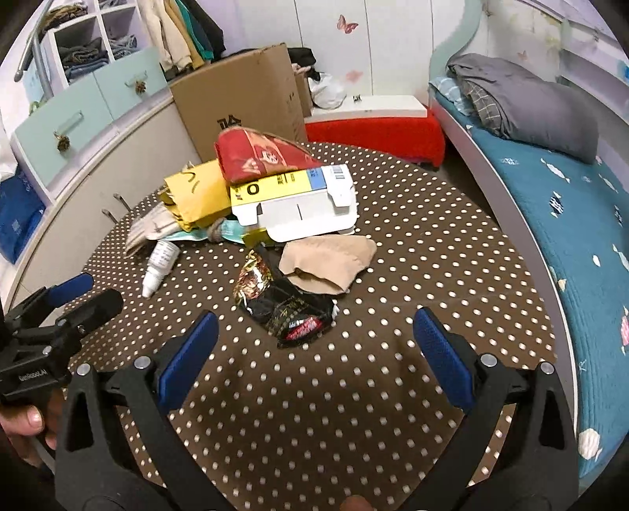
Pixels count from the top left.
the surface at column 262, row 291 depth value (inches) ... 6.4
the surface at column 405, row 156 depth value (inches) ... 50.9
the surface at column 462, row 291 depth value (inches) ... 6.0
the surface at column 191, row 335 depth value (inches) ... 3.4
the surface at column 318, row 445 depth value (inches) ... 4.2
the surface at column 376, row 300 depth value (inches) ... 6.4
